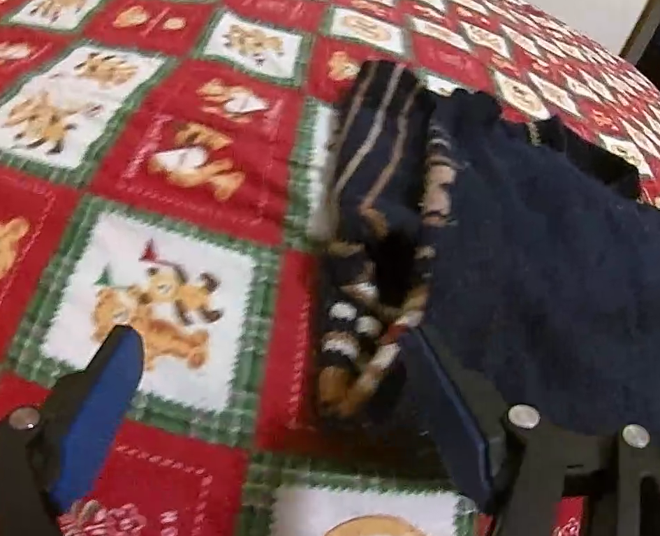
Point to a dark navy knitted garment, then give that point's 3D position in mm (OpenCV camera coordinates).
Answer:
[563,274], at (138, 7, 225)

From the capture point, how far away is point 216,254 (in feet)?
0.597

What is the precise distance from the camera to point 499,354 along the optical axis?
0.178m

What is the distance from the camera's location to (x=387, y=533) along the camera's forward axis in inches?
5.31

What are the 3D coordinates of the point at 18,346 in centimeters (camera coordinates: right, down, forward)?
(-11.3, 3.3, 12.6)

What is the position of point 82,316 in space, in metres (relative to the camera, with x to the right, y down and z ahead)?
(-0.094, 0.021, 0.144)

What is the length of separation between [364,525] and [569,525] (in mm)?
107

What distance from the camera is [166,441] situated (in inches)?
5.18

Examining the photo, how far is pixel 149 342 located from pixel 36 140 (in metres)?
0.131

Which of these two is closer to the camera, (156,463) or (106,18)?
(156,463)

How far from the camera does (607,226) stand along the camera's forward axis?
10.30 inches

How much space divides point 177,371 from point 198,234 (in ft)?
0.215

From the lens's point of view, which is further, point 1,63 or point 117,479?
point 1,63

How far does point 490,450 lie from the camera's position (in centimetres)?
7.2

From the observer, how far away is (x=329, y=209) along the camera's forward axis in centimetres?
21.9

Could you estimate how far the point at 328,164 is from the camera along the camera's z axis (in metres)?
0.245

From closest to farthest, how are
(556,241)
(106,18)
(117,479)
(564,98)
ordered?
(117,479) → (556,241) → (106,18) → (564,98)

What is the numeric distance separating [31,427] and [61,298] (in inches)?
3.82
